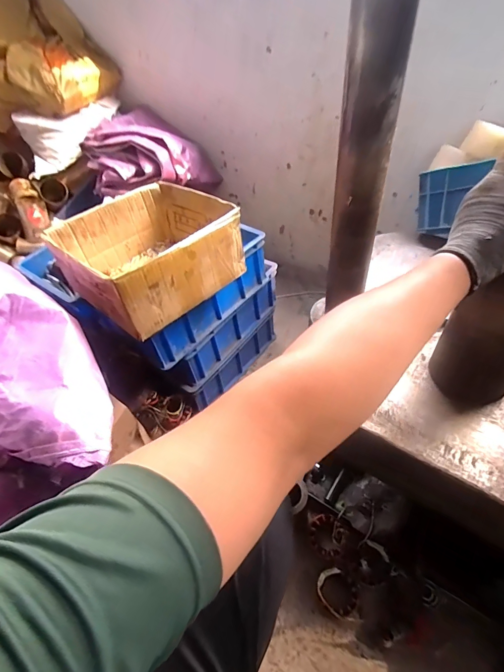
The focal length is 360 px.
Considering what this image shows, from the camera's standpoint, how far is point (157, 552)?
187mm

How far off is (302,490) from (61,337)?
21.84 inches

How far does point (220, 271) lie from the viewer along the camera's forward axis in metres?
0.720

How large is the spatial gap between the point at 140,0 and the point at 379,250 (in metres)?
1.089

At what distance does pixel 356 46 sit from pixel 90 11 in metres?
1.276

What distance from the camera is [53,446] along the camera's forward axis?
0.462 metres

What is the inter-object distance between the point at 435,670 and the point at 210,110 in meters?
1.545

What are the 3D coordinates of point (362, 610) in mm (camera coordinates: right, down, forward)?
(223, 553, 726)

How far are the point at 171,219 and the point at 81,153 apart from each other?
64.3 cm

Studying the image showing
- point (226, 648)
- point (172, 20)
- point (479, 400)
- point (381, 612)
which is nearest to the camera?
point (226, 648)

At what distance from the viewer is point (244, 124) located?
1.177 m

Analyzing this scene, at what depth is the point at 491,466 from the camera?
472 millimetres

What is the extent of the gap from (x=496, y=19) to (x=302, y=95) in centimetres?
45.7

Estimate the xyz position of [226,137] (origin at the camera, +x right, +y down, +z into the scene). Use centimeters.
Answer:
(-8.6, -68.3, 123.6)

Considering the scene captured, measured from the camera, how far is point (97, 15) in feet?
3.881

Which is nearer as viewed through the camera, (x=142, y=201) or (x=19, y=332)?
(x=19, y=332)

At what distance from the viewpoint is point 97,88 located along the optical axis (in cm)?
121.9

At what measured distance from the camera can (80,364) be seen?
0.553 metres

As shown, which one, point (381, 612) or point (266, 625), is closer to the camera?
point (266, 625)

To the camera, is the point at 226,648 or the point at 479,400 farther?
the point at 479,400

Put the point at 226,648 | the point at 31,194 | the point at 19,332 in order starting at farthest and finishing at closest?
1. the point at 31,194
2. the point at 19,332
3. the point at 226,648

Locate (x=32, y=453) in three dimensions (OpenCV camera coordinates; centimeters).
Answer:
(-30.0, 16.1, 49.2)

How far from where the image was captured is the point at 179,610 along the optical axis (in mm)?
192
